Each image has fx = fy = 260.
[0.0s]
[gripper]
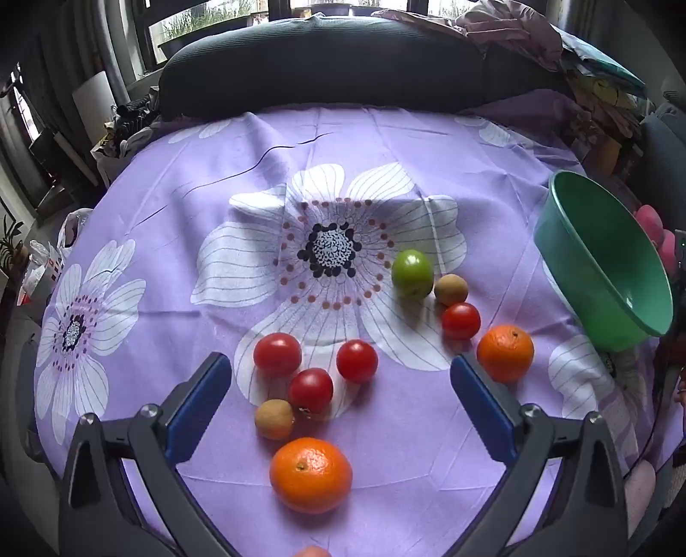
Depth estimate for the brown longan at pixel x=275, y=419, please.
around 5.2 in

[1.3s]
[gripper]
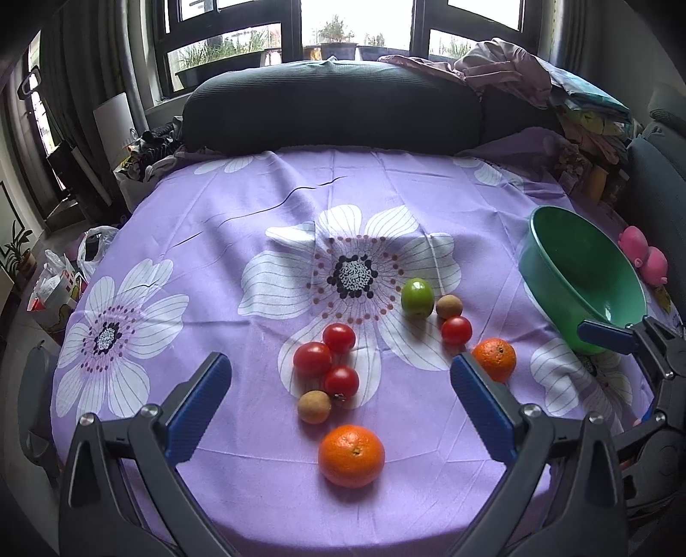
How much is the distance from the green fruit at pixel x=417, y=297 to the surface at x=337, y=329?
around 3.1 in

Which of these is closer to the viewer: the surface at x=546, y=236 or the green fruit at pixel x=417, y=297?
the green fruit at pixel x=417, y=297

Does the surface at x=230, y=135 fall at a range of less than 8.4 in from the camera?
nope

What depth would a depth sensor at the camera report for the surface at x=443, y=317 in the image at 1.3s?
around 9.4 in

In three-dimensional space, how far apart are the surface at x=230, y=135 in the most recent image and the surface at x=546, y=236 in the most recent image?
around 25.7 in

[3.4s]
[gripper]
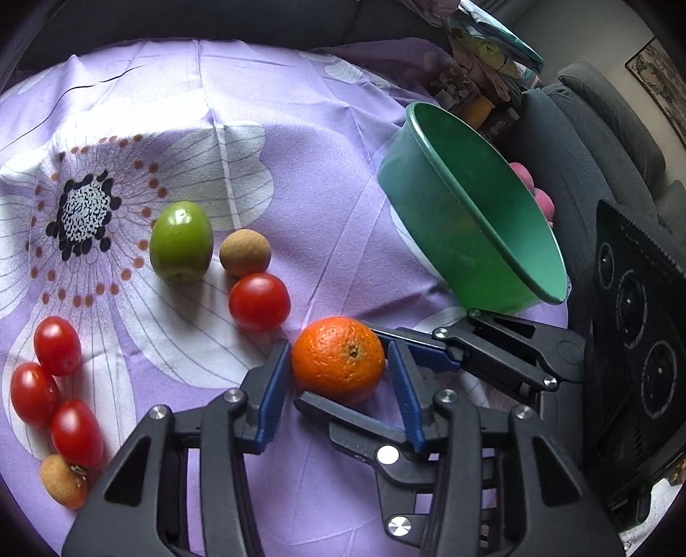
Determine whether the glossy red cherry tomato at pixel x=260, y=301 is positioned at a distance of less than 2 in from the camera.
nope

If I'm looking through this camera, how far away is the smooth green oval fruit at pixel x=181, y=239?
around 3.8 in

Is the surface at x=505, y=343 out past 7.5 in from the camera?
nope

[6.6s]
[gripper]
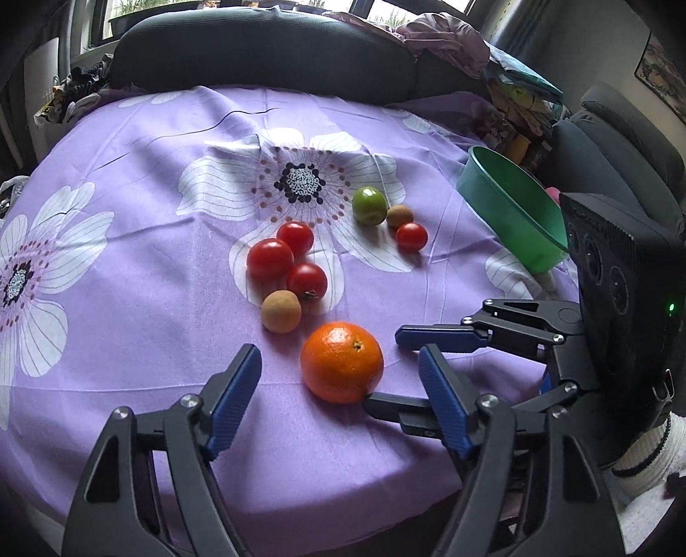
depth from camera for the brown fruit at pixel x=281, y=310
around 5.7 in

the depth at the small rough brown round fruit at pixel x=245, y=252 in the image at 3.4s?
around 4.6 in

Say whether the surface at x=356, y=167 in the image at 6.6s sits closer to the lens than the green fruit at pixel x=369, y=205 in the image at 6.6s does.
nope

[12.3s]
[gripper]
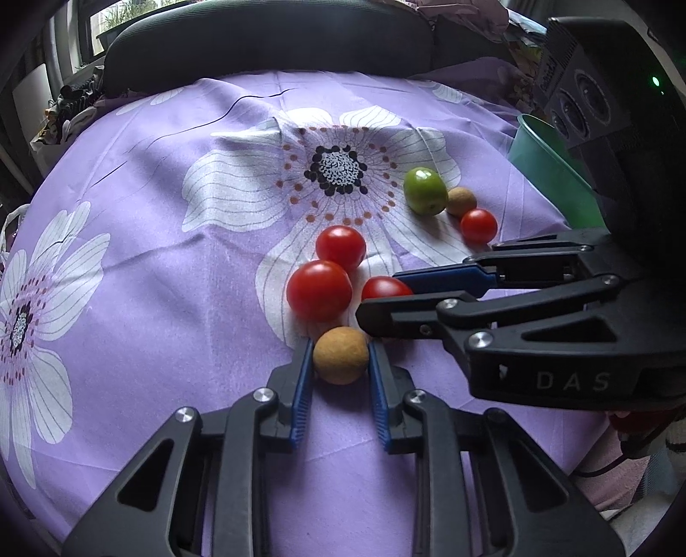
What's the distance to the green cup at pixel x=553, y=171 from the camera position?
around 6.5 in

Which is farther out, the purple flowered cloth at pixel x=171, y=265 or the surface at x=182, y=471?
the purple flowered cloth at pixel x=171, y=265

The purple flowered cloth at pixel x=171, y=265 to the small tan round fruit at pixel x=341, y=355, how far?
around 3.7 in

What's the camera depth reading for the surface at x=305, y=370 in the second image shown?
around 7.6 in

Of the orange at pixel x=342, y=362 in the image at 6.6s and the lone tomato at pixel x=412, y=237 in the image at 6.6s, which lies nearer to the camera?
the orange

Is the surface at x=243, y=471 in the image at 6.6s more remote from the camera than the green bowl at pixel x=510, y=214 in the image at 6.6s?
nope

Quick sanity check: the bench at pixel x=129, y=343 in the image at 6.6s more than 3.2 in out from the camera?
yep

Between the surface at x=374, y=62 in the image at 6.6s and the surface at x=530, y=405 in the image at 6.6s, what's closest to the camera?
the surface at x=530, y=405 in the image at 6.6s

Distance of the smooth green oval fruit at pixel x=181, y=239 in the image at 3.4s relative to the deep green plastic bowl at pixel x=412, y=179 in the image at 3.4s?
around 5.0 in

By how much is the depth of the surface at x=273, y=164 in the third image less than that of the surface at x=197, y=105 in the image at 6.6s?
6.1 in

